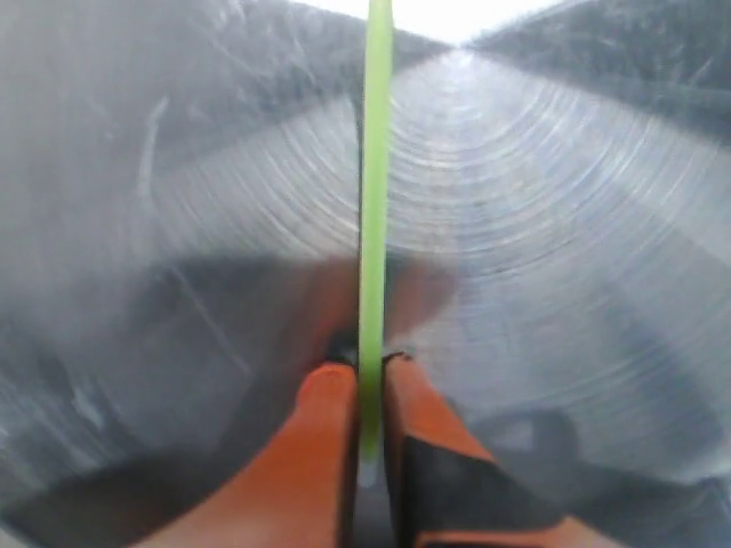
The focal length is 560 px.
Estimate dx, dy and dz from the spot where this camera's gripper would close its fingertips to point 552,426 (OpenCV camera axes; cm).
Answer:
(4.0, 0.8, 0.6)

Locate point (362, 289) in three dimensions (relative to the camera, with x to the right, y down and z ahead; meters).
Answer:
(0.000, 0.009, 0.117)

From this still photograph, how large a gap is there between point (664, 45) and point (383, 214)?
6.1 centimetres

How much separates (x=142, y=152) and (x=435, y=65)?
0.06 metres

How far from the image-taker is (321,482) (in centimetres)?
7.2

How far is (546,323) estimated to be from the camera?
0.12m

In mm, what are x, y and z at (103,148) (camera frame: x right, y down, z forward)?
(-51, -19, 110)

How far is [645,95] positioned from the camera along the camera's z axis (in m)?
0.11

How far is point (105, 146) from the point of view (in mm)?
110

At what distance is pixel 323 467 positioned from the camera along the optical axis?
0.08m

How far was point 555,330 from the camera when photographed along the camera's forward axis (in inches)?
4.74

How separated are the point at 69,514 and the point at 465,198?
0.358 ft

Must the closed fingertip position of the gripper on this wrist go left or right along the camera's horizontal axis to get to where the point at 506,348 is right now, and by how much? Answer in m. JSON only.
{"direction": "right", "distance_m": 0.029}

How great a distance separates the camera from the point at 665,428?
4.95 inches

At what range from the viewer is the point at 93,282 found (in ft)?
0.38

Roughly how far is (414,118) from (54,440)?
10.2 cm

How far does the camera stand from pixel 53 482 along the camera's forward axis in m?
0.12

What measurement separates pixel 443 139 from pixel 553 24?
0.03 meters

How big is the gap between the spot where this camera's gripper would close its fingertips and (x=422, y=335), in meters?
0.02

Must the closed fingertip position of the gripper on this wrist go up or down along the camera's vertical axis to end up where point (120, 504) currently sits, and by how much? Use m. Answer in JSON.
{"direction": "down", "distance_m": 0.024}

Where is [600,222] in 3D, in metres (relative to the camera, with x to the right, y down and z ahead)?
(0.048, -0.005, 0.115)
